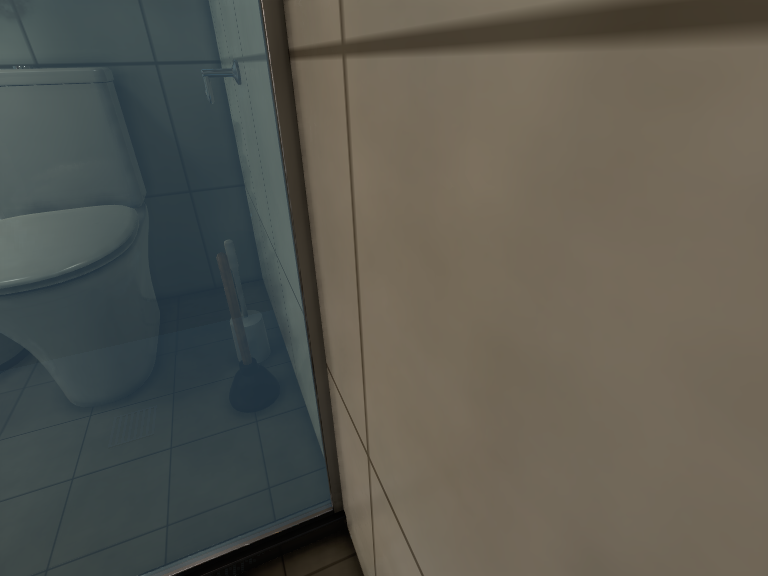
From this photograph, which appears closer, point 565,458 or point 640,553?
point 640,553

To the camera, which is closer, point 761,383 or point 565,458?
point 761,383

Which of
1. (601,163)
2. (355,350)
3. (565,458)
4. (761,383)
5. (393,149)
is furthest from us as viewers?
(355,350)

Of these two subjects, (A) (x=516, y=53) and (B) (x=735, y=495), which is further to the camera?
(A) (x=516, y=53)

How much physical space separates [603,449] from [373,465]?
358 mm

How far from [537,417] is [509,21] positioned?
0.14 meters

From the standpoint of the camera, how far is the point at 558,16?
0.351 ft

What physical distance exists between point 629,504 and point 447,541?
0.19 m

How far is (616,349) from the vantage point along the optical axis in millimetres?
112

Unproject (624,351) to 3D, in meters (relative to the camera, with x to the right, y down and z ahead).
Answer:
(0.066, 0.018, 0.110)

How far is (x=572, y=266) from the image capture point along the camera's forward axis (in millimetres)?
121

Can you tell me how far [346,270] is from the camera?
37.1cm

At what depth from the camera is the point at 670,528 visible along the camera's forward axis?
4.27 inches

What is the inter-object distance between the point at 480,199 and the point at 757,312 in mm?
94

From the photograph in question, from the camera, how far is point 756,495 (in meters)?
0.09

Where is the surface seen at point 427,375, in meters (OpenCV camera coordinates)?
(0.027, 0.053, 0.244)

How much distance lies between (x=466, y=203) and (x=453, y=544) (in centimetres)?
22.7

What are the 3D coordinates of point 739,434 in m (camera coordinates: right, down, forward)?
(0.078, 0.032, 0.087)

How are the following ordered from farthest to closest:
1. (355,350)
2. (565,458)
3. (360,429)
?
(360,429), (355,350), (565,458)

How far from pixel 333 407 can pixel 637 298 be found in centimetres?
56.9

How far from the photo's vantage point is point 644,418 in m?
0.11

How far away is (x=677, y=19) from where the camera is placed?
0.267ft

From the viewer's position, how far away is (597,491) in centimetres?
13.1
